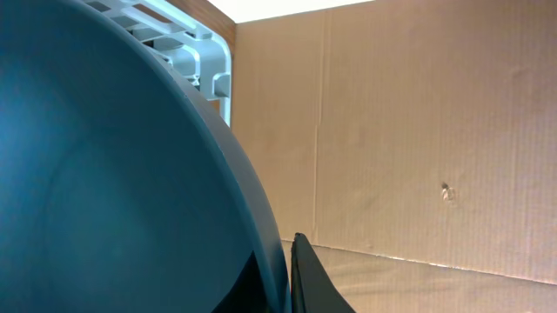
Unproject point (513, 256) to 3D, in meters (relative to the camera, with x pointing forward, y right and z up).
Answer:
(0.374, 0.317, -0.136)

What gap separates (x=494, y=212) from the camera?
1.253ft

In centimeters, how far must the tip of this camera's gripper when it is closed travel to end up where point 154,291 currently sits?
7.3

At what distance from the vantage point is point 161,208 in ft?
0.407

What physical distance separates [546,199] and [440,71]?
214 mm

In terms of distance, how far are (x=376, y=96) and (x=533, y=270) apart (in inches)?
12.26

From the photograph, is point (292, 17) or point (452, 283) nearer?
point (452, 283)

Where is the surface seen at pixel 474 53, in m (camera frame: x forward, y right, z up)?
(0.392, 0.278, 0.143)

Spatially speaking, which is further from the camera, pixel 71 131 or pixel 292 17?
pixel 292 17

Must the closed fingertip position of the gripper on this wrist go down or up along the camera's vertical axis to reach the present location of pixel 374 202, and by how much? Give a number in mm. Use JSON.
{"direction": "down", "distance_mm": 39}

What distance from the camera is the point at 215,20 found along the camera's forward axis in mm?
493

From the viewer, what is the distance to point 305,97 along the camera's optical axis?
1.618ft

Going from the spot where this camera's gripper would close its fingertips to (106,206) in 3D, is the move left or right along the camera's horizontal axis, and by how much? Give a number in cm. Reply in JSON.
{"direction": "left", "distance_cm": 8.0}

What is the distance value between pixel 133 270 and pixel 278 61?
0.450m

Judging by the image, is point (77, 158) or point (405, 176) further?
point (405, 176)

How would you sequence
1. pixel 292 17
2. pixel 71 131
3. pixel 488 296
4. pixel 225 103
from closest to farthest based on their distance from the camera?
pixel 71 131
pixel 225 103
pixel 488 296
pixel 292 17

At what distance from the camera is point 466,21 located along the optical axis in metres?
0.396

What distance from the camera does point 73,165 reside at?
13.5 cm

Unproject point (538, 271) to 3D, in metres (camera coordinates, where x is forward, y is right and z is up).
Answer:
(0.364, 0.341, -0.152)

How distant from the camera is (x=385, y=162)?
0.439m

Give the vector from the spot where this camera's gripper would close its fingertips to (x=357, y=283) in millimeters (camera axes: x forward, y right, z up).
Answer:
(362, 132, -174)

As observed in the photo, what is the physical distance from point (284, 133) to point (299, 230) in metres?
0.175

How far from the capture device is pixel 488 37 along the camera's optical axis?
38.5 cm

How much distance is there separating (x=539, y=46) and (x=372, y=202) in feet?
0.979

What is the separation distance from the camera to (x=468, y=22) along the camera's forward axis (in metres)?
0.395

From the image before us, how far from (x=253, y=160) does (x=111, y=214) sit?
1.317ft

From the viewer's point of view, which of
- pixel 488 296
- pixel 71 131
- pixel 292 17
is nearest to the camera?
pixel 71 131
